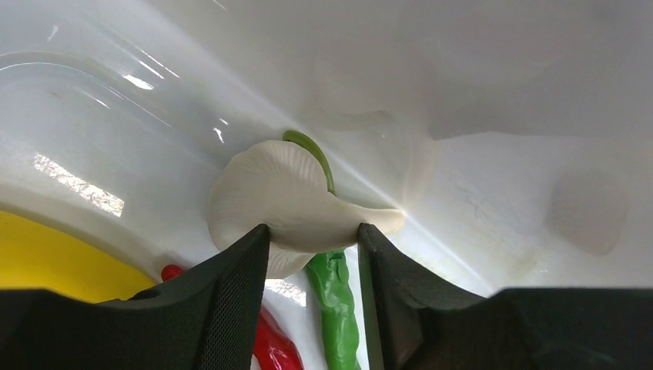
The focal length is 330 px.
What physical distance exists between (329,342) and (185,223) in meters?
0.098

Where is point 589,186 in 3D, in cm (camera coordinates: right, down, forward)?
(20.9, -0.2, 26.5)

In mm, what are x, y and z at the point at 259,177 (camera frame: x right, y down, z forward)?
(-30, -5, 144)

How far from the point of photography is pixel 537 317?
3.2 centimetres

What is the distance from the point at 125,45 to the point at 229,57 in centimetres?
3.8

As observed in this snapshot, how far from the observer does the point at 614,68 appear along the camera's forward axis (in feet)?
0.789

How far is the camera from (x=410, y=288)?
0.077 meters

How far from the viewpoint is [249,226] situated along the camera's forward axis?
0.145 m

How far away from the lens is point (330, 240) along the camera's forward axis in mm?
145

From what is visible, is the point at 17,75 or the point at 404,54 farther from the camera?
the point at 404,54

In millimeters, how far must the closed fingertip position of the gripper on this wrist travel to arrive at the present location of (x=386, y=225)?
51

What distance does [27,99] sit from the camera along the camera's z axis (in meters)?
0.119

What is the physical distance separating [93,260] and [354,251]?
12.3cm

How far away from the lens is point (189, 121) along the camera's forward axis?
0.461 ft

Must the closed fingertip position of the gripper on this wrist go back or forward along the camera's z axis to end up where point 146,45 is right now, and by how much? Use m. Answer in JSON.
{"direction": "back", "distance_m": 0.023}

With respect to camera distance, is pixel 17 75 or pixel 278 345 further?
pixel 278 345

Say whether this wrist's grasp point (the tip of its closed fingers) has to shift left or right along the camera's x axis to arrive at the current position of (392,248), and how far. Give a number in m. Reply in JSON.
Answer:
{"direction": "right", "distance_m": 0.028}

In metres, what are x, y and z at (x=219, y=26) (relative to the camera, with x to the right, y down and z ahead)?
(-0.044, -0.065, 0.133)

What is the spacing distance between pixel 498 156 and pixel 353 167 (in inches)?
4.25

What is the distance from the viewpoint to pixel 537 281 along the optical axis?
0.274 metres

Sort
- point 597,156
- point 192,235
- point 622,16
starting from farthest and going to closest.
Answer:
point 597,156 → point 622,16 → point 192,235

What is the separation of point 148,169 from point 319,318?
0.402ft

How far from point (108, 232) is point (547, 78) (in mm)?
265

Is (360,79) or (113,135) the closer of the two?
(113,135)

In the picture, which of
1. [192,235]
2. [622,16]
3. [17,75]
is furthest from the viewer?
[622,16]

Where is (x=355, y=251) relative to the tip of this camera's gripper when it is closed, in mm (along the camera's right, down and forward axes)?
(22, 17, 42)

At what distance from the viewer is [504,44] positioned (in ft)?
0.642
